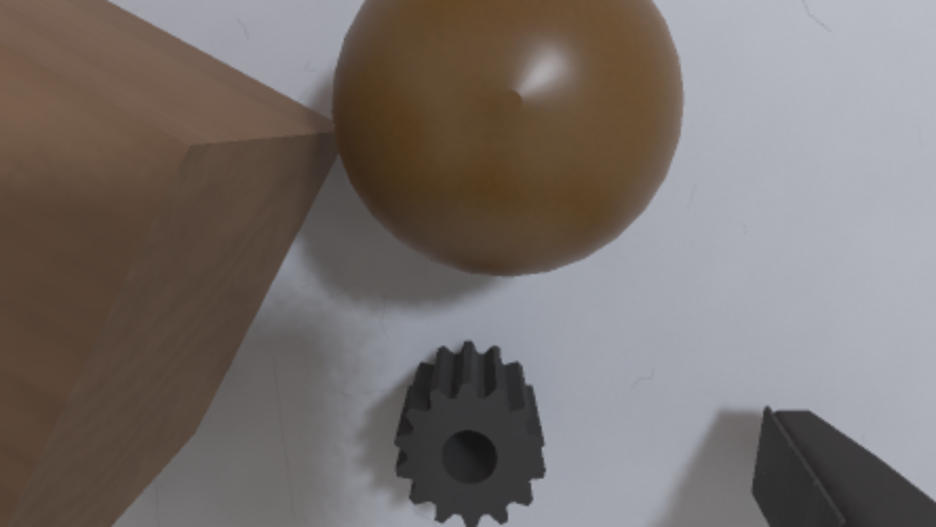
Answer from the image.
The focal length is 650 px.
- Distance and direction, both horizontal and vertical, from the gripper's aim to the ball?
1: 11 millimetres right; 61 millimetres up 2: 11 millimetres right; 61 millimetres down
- 1
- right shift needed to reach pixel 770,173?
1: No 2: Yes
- 2
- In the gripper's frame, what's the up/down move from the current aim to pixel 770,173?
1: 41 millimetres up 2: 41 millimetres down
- 1
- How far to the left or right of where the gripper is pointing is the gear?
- 9 millimetres right
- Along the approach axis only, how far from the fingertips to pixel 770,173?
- 16 millimetres
